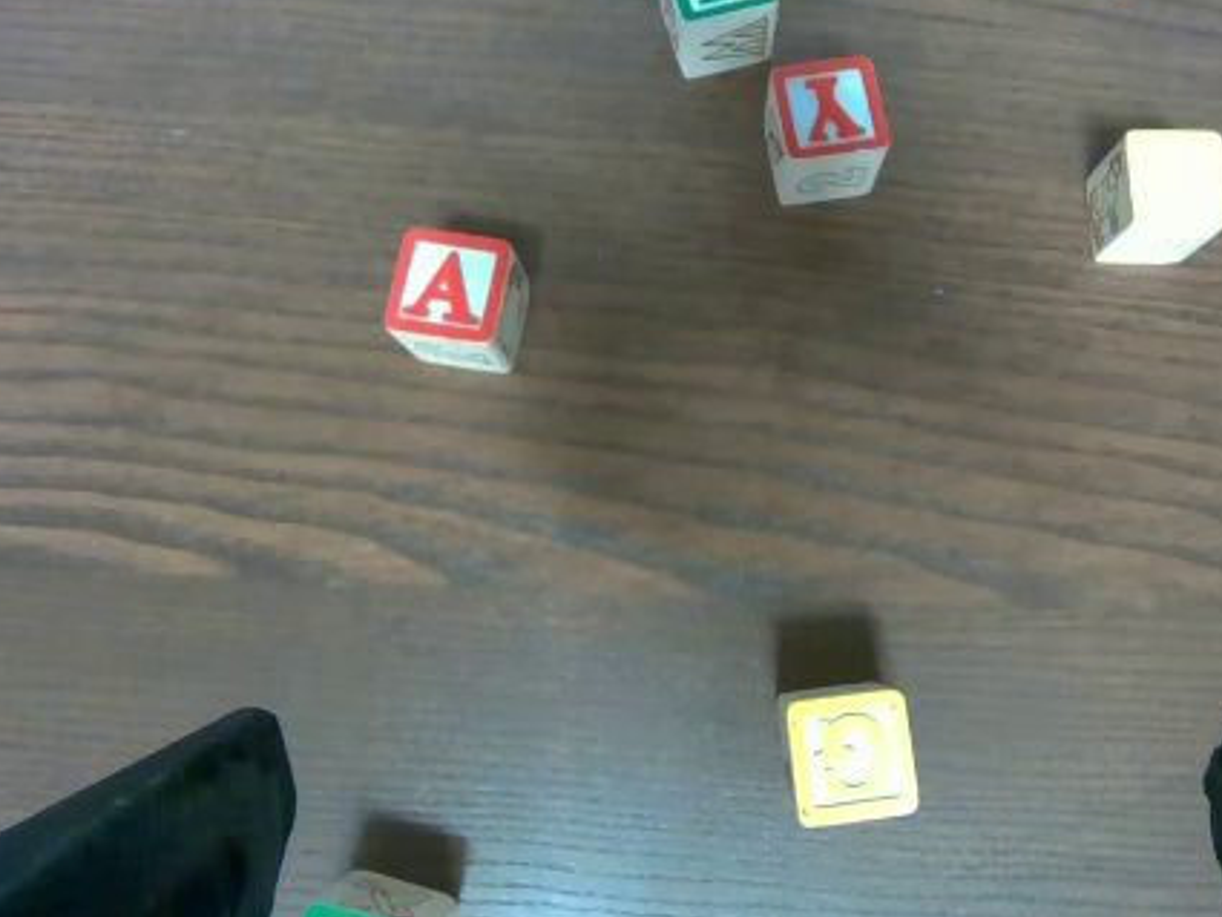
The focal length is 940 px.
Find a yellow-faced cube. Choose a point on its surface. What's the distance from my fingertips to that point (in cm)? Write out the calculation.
Where the fingertips would meet: pixel (732, 765), depth ≈ 9.5 cm
Yellow-faced cube: pixel (841, 722), depth ≈ 23.3 cm
Forward = object depth − fingertip depth = 23.3 − 9.5 = 13.8 cm
Right of the fingertips ≈ 2.6 cm
Down from the fingertips ≈ 3.8 cm
Straight-line distance = √(forward² + right² + down²) = √(13.8² + 2.6² + 3.8²) = 14.5 cm
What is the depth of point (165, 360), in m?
0.273
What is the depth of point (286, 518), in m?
0.265
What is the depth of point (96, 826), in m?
0.070
